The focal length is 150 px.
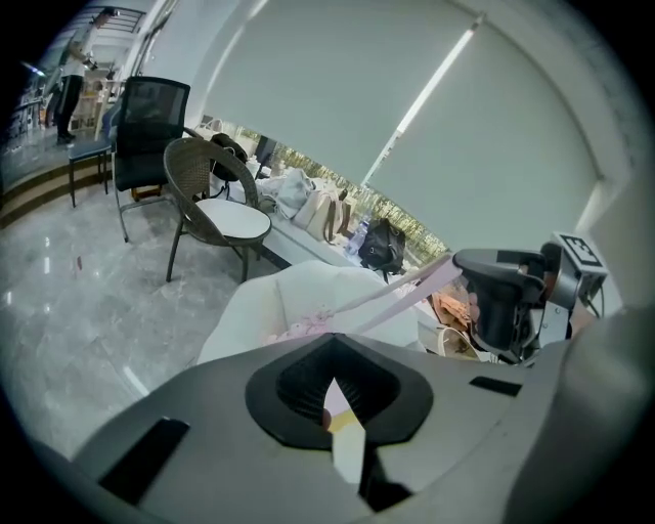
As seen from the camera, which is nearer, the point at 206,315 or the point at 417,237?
the point at 206,315

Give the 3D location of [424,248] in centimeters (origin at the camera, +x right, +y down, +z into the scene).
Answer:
(76.8, -10.8, 113.9)

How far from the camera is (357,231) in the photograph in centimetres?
93.4

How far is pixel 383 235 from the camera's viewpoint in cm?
99.7

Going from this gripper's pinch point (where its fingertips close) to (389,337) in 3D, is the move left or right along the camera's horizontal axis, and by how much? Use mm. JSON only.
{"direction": "right", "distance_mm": 249}

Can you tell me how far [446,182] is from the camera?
728 millimetres

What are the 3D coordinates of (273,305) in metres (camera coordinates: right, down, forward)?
(-0.187, 0.148, 0.487)

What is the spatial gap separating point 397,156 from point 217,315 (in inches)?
51.50

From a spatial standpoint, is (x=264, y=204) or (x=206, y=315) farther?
(x=264, y=204)

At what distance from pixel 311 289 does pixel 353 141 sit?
86.6 centimetres

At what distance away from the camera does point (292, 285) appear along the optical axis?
1.814ft

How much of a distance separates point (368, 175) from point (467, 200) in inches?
25.17

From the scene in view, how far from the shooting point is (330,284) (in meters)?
0.609

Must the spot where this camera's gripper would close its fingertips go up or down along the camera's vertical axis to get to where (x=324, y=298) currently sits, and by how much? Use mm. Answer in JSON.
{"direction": "down", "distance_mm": 90}

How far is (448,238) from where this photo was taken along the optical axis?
2.848ft

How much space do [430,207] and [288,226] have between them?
0.888 m

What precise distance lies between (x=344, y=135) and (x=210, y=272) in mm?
1142

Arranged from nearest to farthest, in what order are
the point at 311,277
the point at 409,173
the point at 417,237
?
the point at 311,277, the point at 409,173, the point at 417,237

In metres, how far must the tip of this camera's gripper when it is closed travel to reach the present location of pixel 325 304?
0.484

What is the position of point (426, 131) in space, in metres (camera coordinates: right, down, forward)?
(0.548, -0.740, 0.633)

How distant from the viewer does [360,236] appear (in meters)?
0.864

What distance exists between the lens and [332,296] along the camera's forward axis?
1.976ft

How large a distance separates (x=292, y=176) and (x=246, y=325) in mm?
804

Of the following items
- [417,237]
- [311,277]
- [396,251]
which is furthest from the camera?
[417,237]

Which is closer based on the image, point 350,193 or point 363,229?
point 363,229

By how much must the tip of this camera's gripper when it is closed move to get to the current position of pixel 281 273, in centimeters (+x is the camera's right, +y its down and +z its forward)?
(-18.6, -0.7, 44.9)

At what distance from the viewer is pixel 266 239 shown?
1.028 metres
